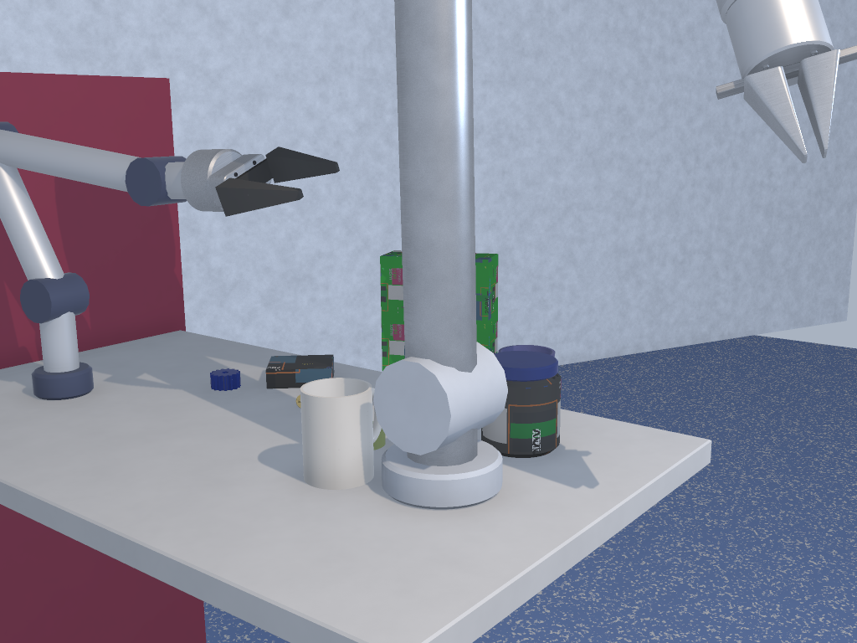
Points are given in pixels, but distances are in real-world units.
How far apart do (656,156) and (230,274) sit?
7.653ft

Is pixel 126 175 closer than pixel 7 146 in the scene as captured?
Yes

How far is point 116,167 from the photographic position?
1.143m

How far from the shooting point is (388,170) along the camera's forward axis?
13.550ft

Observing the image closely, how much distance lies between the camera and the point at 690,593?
2.468 metres

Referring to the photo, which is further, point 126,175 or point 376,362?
point 376,362

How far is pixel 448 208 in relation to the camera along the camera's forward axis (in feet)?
2.760

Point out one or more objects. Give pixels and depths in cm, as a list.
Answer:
- gear [225, 379]: 126.7 cm
- jar [527, 406]: 98.9 cm

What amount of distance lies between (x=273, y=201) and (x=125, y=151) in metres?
0.629

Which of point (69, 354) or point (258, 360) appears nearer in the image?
point (69, 354)

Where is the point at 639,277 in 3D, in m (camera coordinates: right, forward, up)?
(1.127, 4.926, 0.234)

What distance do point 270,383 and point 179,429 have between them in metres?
0.191

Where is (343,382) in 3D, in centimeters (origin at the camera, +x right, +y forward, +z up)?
(-9.0, 97.4, -6.4)

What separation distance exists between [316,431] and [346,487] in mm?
65

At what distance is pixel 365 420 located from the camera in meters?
0.927

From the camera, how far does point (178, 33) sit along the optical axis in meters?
3.606

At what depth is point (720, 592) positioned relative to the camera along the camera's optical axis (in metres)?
2.472

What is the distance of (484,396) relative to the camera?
2.922 feet
